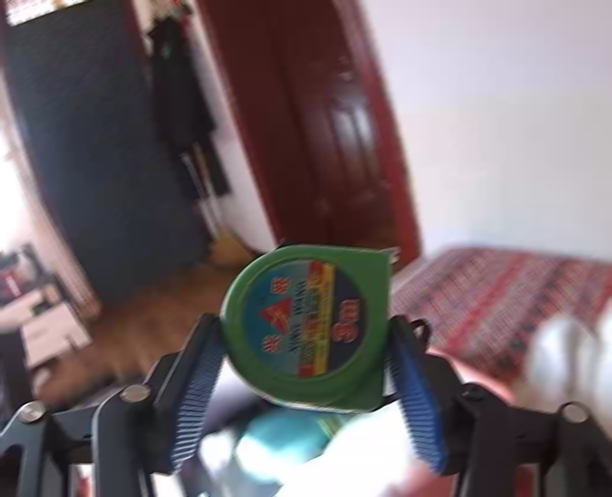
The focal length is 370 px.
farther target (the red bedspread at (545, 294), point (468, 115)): point (468, 115)
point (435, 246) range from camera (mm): 956
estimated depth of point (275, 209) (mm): 1678
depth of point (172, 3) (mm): 1460
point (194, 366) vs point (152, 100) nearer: point (194, 366)
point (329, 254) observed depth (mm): 119
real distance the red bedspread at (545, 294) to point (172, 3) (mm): 1930
